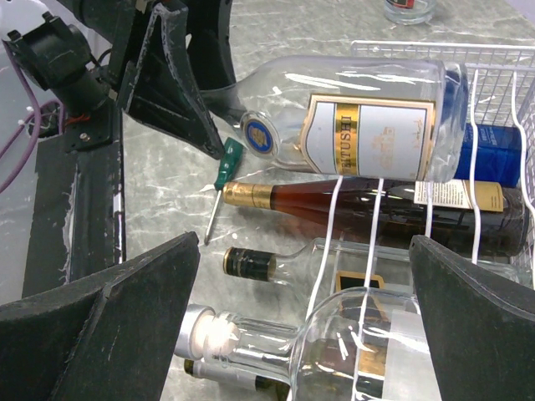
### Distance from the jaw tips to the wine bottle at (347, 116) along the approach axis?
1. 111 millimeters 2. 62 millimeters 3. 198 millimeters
1.

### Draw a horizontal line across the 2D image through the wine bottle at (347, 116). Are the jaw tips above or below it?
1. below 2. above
1.

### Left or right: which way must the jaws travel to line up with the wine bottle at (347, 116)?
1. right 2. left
1.

